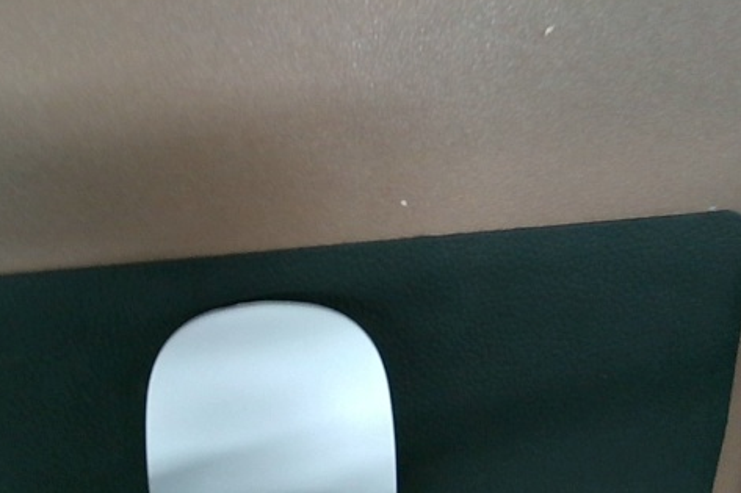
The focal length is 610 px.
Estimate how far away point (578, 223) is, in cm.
15.2
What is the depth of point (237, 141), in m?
0.138
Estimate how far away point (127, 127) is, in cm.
13.4
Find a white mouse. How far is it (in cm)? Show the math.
Location: (271, 429)
Edges: (149, 486), (395, 486)
Apparent span = 395 − 149 = 246 px
Real span ≈ 5.6 cm
Distance = focal length × real span ÷ apparent span = 610 × 5.6 ÷ 246 = 13.9 cm
